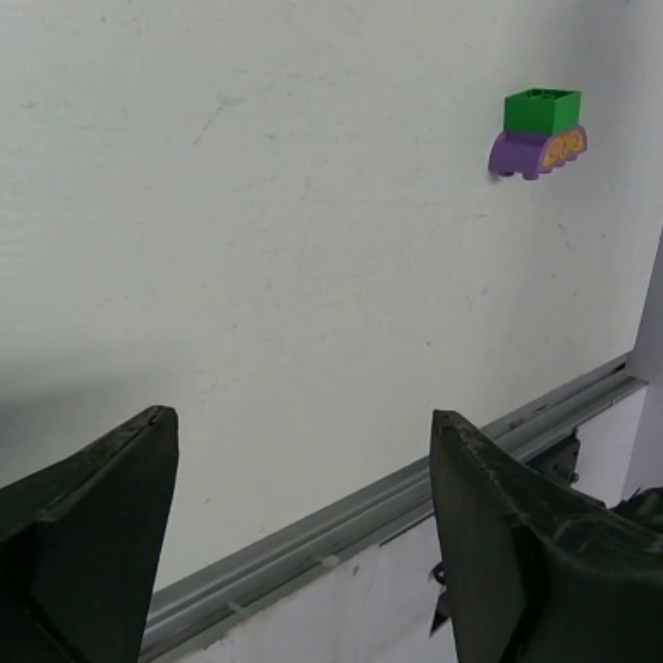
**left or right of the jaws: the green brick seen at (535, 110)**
Right

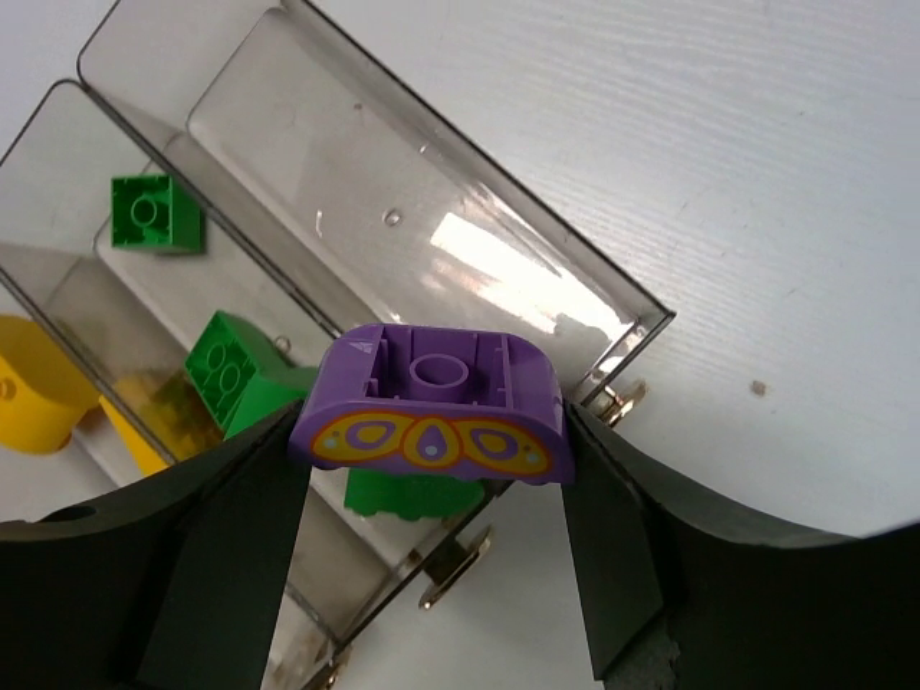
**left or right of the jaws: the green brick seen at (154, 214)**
Left

